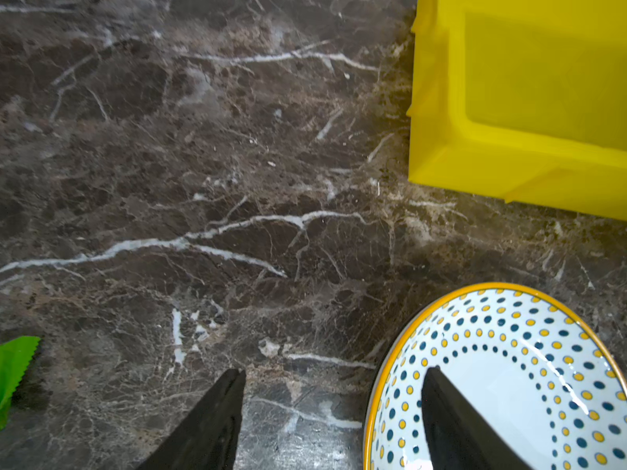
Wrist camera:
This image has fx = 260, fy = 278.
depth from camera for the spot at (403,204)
Around 24.8 centimetres.

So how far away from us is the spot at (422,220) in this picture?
Around 24.6 centimetres.

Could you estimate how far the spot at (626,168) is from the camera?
Around 15.8 centimetres.

